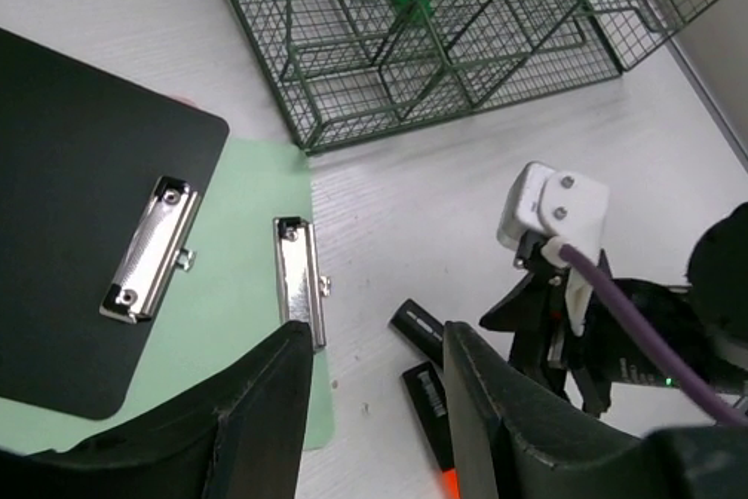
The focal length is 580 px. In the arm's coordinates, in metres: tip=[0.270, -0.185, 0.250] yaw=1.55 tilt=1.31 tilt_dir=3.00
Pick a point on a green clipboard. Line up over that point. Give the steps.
Green clipboard: at (221, 305)
Spot straight below the gripper: (233, 436)
Gap right in the image ≈ -0.017 m
Gap up in the image ≈ 0.082 m
Image right, in the arm's axes = (cos(yaw), sin(yaw)) = (cos(1.55), sin(1.55)) = (0.021, 1.000)
Image up, in the arm's axes = (-sin(yaw), cos(yaw)) = (-1.000, 0.021)
Move = gap right × image right + gap up × image up = -0.017 × (0.021, 1.000) + 0.082 × (-1.000, 0.021) = (-0.082, -0.015) m
Target = tip + move = (0.270, -0.185) + (-0.082, -0.015) = (0.188, -0.200) m
Length of the move = √((-0.082)² + (-0.015)²) = 0.083 m
Lined up to begin with (within 0.02 m)? 0.083 ≥ 0.02, so no
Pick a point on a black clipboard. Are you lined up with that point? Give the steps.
Black clipboard: at (46, 152)
Spot straight below the gripper: (233, 436)
Gap right in the image ≈ -0.134 m
Gap up in the image ≈ 0.166 m
Image right, in the arm's axes = (cos(yaw), sin(yaw)) = (cos(1.55), sin(1.55)) = (0.021, 1.000)
Image up, in the arm's axes = (-sin(yaw), cos(yaw)) = (-1.000, 0.021)
Move = gap right × image right + gap up × image up = -0.134 × (0.021, 1.000) + 0.166 × (-1.000, 0.021) = (-0.169, -0.131) m
Target = tip + move = (0.270, -0.185) + (-0.169, -0.131) = (0.101, -0.316) m
Length of the move = √((-0.169)² + (-0.131)²) = 0.214 m
Lined up (within 0.02 m)? 0.214 ≥ 0.02, so no
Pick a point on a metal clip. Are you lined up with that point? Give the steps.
Metal clip: at (155, 251)
Spot straight below the gripper: (233, 436)
Gap right in the image ≈ -0.061 m
Gap up in the image ≈ 0.109 m
Image right, in the arm's axes = (cos(yaw), sin(yaw)) = (cos(1.55), sin(1.55)) = (0.021, 1.000)
Image up, in the arm's axes = (-sin(yaw), cos(yaw)) = (-1.000, 0.021)
Move = gap right × image right + gap up × image up = -0.061 × (0.021, 1.000) + 0.109 × (-1.000, 0.021) = (-0.110, -0.059) m
Target = tip + move = (0.270, -0.185) + (-0.110, -0.059) = (0.160, -0.244) m
Length of the move = √((-0.110)² + (-0.059)²) = 0.125 m
Lined up (within 0.02 m)? 0.125 ≥ 0.02, so no
